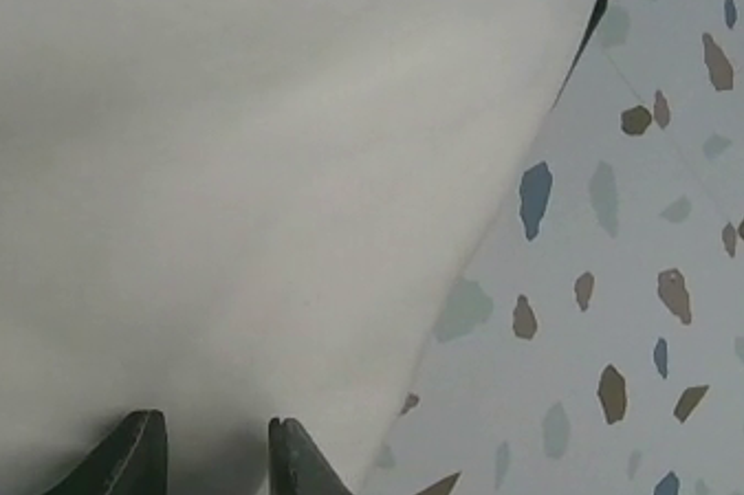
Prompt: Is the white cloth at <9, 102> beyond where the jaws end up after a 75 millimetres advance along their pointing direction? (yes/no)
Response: No.

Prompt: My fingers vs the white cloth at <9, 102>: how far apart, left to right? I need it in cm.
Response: left by 3.1

